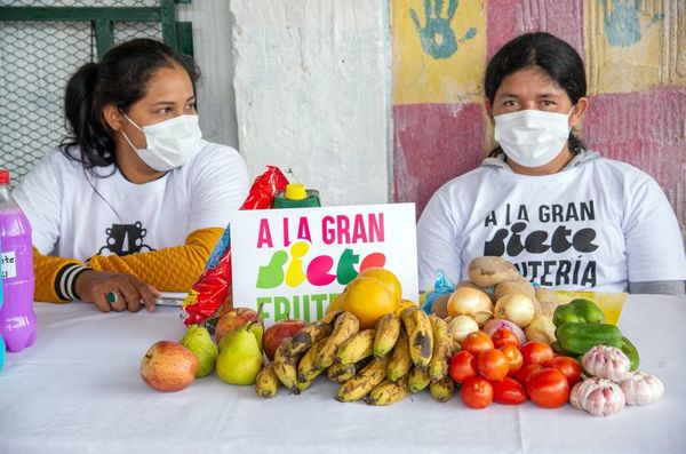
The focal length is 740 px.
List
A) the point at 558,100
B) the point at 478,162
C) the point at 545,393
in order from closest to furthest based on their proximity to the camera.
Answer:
1. the point at 545,393
2. the point at 558,100
3. the point at 478,162

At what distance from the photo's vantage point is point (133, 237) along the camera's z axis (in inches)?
99.8

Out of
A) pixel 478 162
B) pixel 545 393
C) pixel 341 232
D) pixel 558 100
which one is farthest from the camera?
pixel 478 162

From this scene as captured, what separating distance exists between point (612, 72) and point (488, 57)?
0.47 metres

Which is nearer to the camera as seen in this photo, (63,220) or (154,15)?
(63,220)

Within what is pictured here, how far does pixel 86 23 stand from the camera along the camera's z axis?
133 inches

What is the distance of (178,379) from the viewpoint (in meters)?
1.28

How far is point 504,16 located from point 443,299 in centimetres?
167

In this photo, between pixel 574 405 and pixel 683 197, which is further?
pixel 683 197

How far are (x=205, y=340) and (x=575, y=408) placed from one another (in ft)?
2.17

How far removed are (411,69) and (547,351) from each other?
73.7 inches

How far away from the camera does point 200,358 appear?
4.46 feet

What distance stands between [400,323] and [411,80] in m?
1.84

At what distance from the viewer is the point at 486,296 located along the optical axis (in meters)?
1.46

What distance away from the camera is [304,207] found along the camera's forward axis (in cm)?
161

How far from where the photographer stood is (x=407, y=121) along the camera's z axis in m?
3.00

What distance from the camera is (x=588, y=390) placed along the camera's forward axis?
116cm

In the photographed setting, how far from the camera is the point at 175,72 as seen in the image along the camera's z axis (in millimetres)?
2523

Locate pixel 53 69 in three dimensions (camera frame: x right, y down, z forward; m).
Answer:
(-1.35, -0.74, 3.46)

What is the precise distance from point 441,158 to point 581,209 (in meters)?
0.73

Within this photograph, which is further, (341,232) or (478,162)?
(478,162)

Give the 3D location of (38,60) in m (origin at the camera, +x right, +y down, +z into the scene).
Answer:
(-1.42, -0.78, 3.44)

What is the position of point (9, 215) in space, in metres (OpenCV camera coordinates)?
(-0.70, -0.02, 1.55)
